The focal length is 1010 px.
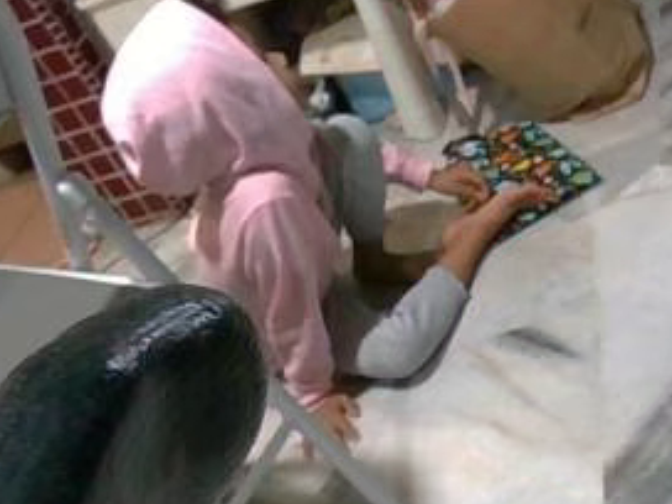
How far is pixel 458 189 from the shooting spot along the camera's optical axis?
1.322m

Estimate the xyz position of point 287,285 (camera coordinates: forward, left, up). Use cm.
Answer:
(109.8, 5.0, -3.7)

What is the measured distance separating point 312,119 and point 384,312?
0.808 feet

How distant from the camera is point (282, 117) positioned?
105.8 centimetres

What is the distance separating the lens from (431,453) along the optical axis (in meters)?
1.080

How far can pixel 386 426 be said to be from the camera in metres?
1.141

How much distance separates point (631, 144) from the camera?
132.5 centimetres

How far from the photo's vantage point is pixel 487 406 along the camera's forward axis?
3.585ft

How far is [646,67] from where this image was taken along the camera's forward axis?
1426 millimetres

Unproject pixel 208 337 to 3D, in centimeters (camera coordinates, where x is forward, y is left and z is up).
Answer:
(9.3, 1.1, -0.8)

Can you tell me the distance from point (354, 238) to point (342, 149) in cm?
13.7

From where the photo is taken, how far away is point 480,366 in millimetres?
1143

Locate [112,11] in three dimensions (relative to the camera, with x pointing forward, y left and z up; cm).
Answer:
(154.0, 32.4, 35.3)

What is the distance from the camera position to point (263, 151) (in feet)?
3.446
